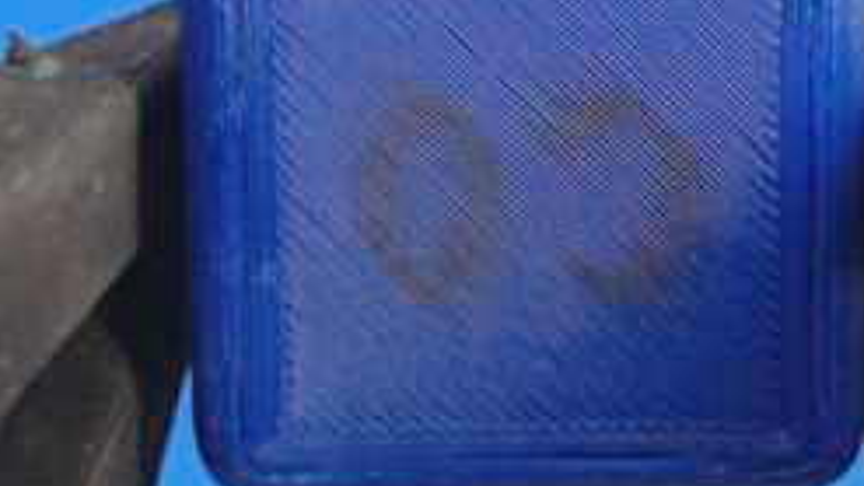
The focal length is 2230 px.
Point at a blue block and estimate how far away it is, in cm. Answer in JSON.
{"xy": [519, 159], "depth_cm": 12.8}
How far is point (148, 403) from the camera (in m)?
0.14
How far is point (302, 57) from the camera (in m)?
0.13
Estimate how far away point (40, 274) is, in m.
0.11
